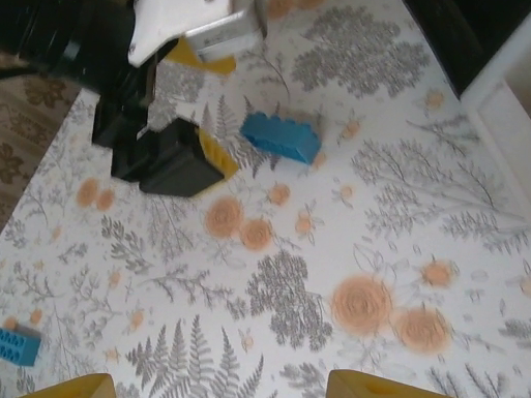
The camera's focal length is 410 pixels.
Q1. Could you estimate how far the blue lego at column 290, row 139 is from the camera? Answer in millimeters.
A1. Roughly 321 millimeters.

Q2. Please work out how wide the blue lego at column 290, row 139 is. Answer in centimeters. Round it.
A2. Roughly 3 centimeters.

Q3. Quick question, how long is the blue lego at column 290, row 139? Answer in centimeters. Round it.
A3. Roughly 7 centimeters.

